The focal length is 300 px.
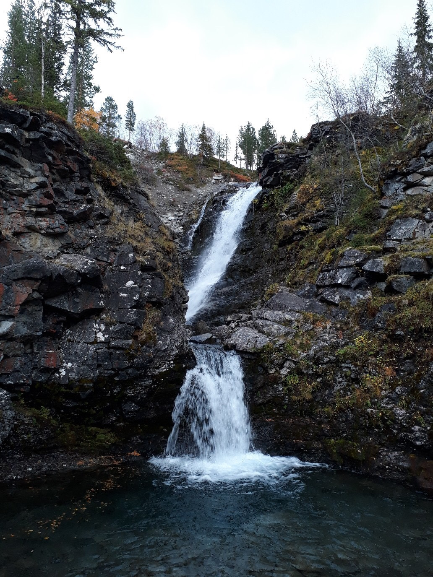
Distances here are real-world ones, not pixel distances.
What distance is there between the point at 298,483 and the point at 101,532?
492 centimetres

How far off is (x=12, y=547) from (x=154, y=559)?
256 centimetres

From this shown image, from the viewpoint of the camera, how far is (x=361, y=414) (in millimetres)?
8836

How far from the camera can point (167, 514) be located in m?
6.64

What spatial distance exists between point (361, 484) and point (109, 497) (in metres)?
6.39

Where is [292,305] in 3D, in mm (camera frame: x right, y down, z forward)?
(3404, 783, 13281)

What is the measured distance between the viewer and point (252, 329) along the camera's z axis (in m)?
12.5

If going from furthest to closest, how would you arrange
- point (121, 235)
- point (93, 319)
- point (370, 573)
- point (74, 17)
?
point (74, 17)
point (121, 235)
point (93, 319)
point (370, 573)

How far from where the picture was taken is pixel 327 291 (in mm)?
13086

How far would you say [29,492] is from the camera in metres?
7.03

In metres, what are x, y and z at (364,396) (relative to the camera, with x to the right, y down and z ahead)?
(4.51, 3.28, 9.01)

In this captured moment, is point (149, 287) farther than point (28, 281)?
Yes

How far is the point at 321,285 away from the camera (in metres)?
13.7

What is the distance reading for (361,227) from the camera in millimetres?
14672

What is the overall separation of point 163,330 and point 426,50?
103ft

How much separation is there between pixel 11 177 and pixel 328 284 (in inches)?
513

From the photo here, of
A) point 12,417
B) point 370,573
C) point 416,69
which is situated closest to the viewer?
point 370,573

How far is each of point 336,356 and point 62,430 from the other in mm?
8993

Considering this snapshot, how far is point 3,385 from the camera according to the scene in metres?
8.33

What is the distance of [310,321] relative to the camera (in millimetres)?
11977

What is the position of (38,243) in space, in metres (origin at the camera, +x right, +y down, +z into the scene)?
(-6.19, -1.56, 10.29)

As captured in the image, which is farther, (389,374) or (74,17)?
(74,17)

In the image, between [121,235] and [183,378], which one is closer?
[183,378]
